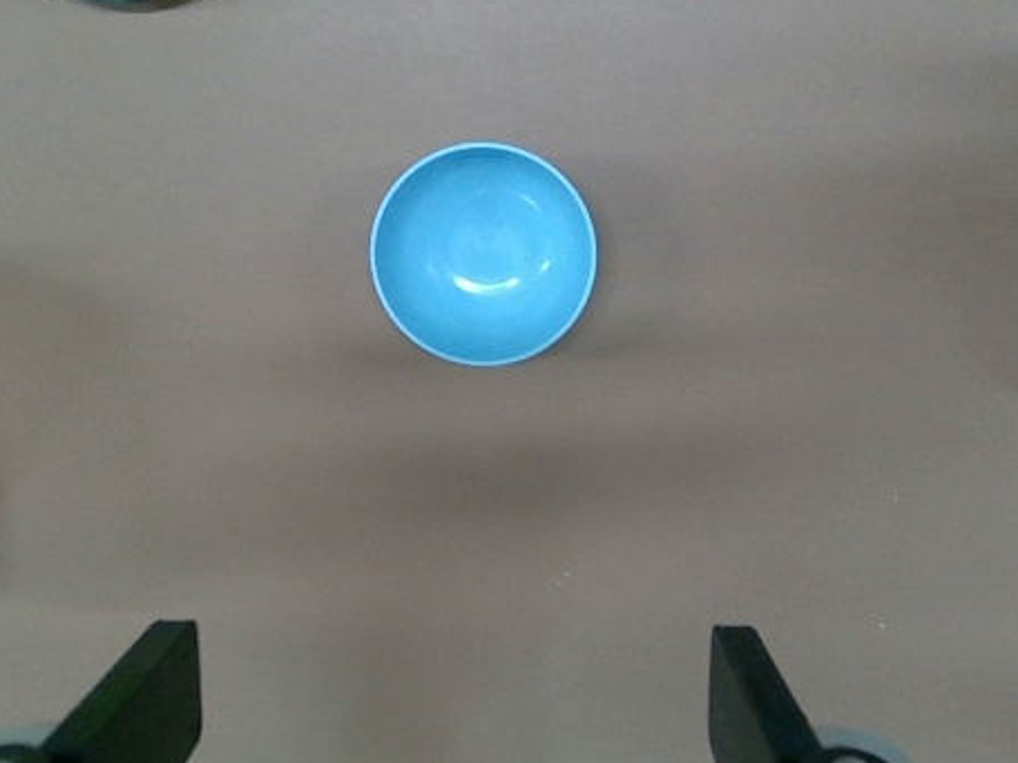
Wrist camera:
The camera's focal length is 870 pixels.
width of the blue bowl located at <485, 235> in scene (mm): 134
